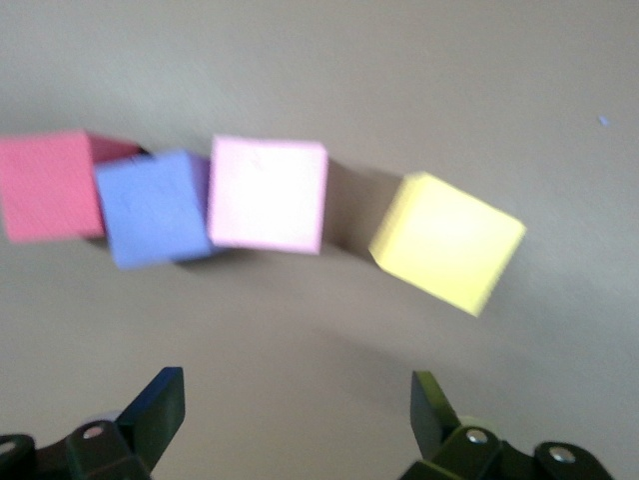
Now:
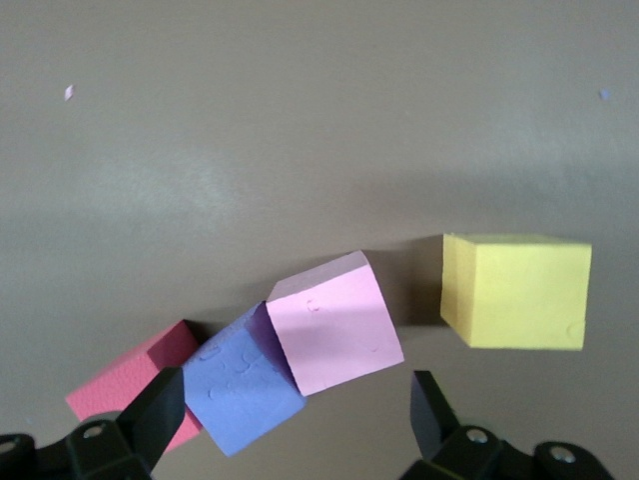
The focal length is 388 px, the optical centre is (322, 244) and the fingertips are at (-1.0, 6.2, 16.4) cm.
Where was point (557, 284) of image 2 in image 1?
[480, 245]
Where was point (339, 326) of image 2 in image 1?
[273, 192]
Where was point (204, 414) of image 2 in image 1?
[112, 211]
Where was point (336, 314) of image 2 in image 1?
[275, 180]
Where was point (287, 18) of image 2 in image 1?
out of view
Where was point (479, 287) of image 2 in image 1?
[408, 212]
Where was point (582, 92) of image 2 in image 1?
[586, 110]
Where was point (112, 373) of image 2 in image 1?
[44, 139]
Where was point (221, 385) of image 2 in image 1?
[140, 193]
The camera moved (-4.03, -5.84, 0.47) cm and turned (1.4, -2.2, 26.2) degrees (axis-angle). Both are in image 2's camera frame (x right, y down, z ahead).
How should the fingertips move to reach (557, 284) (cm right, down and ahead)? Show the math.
In image 1: (480, 245)
Lens distortion: small
Corrected for the turn = (480, 245) rotated by (-1.4, 2.2, -26.2) degrees = (483, 180)
Disparity in y = 180 − 284 = -104 px
Pixels from centre = 180 − 244 = -64 px
Depth = (focal length × move down − pixels from centre × move ahead) / disparity = (388 × (-5.84) − (-64) × 0.47) / (-104) = (-2265.92 − (-30.08)) / (-104) = -2235.84 / (-104) = 21.5 cm
Right of the camera ≈ 13.2 cm
Down from the camera ≈ 2.2 cm
Offset = (right, down, depth) − fingertips = (13.2, 2.2, 21.5) − (-1.0, 6.2, 16.4) = (14.2, -4.0, 5.1) cm
Between the fingers? no
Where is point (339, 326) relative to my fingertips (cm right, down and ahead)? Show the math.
In image 1: (273, 192)
Lens distortion: small
Corrected for the turn = (273, 192) rotated by (-1.4, 2.2, -26.2) degrees = (272, 225)
Disparity in y = 225 − 326 = -101 px
Pixels from centre = 225 − 244 = -19 px
Depth = (focal length × move down − pixels from centre × move ahead) / disparity = (388 × (-5.84) − (-19) × 0.47) / (-101) = (-2265.92 − (-8.93)) / (-101) = -2256.99 / (-101) = 22.3 cm
Right of the camera = (x − centre x) × depth / focal length = (339 − 322) × 22.3 / 388 = 1.0 cm
Down from the camera = (y − centre y) × depth / focal length = (326 − 244) × 22.3 / 388 = 4.7 cm
Offset = (right, down, depth) − fingertips = (1.0, 4.7, 22.3) − (-1.0, 6.2, 16.4) = (2.0, -1.5, 5.9) cm
Between the fingers? no
